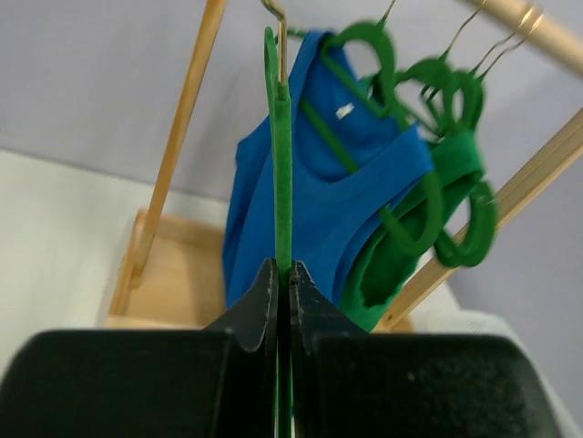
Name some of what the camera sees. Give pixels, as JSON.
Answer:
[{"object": "bare green hanger", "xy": [283, 163]}]

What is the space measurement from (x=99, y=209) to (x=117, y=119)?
0.551ft

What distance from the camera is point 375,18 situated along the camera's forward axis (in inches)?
23.68

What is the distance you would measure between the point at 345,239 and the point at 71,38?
531mm

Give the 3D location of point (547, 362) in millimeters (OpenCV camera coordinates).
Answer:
(591, 325, 813)

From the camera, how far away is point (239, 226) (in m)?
0.536

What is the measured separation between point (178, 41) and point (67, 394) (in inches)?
25.56

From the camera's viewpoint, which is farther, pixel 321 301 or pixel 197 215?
pixel 197 215

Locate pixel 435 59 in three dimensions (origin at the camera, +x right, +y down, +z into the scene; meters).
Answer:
(0.162, -0.184, 0.399)

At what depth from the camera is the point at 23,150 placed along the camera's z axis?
661 millimetres

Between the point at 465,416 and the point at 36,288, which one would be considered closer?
the point at 465,416

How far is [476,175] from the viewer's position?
12.28 inches

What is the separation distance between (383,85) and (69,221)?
0.552 metres

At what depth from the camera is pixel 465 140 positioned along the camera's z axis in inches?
12.73

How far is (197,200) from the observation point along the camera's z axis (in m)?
0.785

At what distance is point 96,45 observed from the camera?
0.559 metres

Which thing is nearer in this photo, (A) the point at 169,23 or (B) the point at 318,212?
(B) the point at 318,212

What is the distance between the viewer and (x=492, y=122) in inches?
31.81
